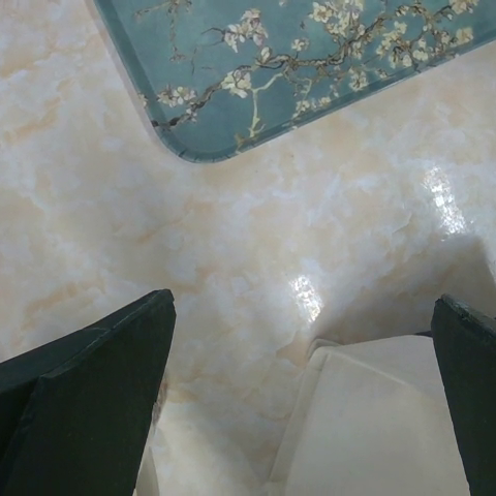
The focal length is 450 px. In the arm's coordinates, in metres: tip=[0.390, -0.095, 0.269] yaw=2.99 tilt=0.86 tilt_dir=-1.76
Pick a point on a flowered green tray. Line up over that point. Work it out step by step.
Flowered green tray: at (244, 66)
Where the gripper would land: (286, 267)
Error right in the picture: about -0.036 m
Error up in the picture: about 0.172 m
Picture right, in the arm's axes = (cos(yaw), sin(yaw)) = (cos(2.99), sin(2.99)) = (-0.989, 0.151)
Picture up, in the arm's axes = (-sin(yaw), cos(yaw)) = (-0.151, -0.989)
Move = error right * picture right + error up * picture up = -0.036 * (-0.989, 0.151) + 0.172 * (-0.151, -0.989) = (0.010, -0.176) m
New position = tip + move = (0.390, -0.095) + (0.010, -0.176) = (0.400, -0.271) m
Distance to move = sqrt(0.010^2 + (-0.176)^2) = 0.176 m
Lined up before the move (within 0.02 m)? 0.176 >= 0.02, so no
